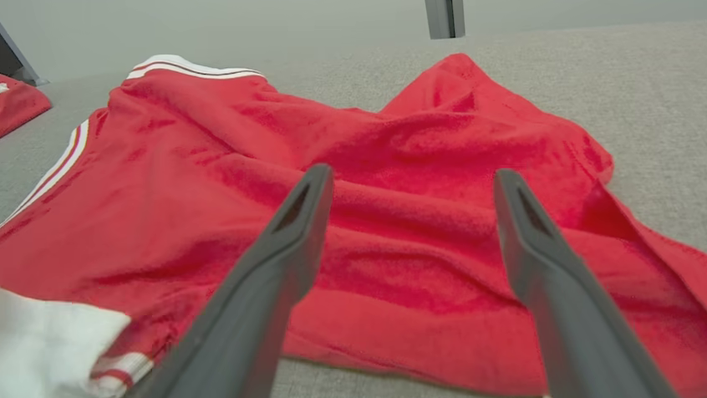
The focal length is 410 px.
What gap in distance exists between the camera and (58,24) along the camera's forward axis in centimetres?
92.3

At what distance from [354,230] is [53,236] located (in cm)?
19.2

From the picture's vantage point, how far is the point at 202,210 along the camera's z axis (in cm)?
23.5

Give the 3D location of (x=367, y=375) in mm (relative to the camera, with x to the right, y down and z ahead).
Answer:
(6, 70, 170)

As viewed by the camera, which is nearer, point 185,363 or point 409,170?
point 185,363

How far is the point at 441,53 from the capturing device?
1.218ft

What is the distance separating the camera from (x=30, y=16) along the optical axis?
932mm

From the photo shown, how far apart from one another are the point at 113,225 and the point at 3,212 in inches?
5.21

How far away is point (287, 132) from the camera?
27.2 centimetres

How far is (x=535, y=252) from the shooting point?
0.077m

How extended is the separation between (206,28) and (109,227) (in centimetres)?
66.8

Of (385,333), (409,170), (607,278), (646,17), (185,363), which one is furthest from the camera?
(646,17)

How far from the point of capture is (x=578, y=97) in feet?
0.845

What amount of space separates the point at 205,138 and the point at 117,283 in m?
0.120

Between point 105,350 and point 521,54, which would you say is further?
point 521,54

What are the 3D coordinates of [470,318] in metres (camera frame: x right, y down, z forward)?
(0.045, 0.046, 0.157)

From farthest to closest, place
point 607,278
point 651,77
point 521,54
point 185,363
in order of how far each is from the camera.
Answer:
point 521,54 → point 651,77 → point 607,278 → point 185,363

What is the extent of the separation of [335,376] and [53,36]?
3.614 feet

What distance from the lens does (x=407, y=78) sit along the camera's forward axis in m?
0.337

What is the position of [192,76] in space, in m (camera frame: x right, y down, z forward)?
(-0.137, -0.106, 0.365)

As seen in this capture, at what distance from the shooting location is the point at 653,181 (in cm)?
19.1

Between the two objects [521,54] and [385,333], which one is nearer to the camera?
[385,333]
